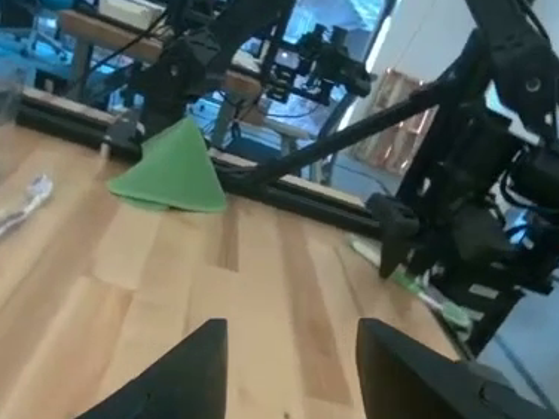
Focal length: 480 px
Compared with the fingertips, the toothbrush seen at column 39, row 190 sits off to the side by 0.22 m left.
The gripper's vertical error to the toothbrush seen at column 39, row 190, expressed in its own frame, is 0.04 m down.
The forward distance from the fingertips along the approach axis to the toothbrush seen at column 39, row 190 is 0.35 m.
